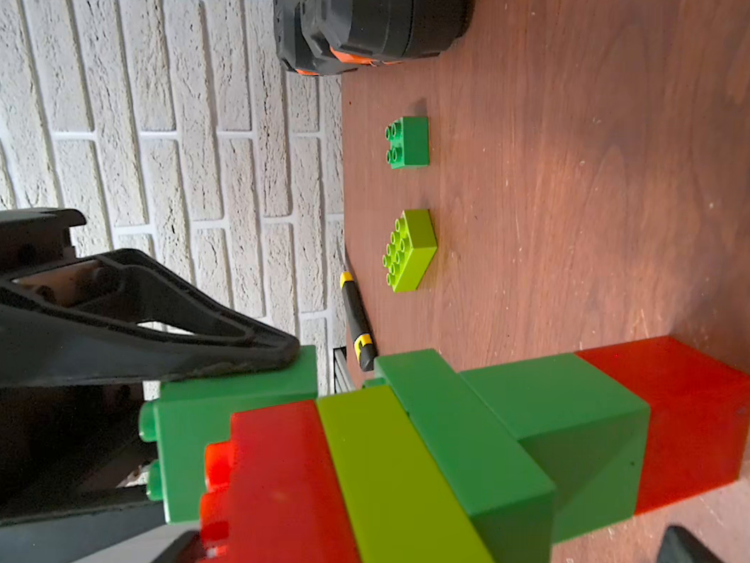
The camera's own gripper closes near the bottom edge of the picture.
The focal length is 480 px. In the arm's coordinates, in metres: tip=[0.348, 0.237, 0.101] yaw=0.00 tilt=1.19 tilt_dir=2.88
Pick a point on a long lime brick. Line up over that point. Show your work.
Long lime brick: pixel (382, 454)
Where the gripper would land: (651, 489)
Offset right in the picture ≈ -0.009 m
Offset up in the picture ≈ 0.018 m
Picture right, in the arm's axes = (cos(yaw), sin(yaw)) = (cos(0.00), sin(0.00)) = (1.000, 0.000)
Picture up, in the arm's axes = (-sin(yaw), cos(yaw)) = (0.000, 1.000)
Move = offset right × picture right + offset up × picture up = -0.009 × (1.000, 0.000) + 0.018 × (0.000, 1.000) = (-0.009, 0.018) m
New position = tip + move = (0.348, 0.237) + (-0.009, 0.018) = (0.339, 0.255) m
Length of the move = √((-0.009)² + 0.018²) = 0.02012 m
Lined up to begin with (within 0.02 m)? 0.02012 ≥ 0.02, so no
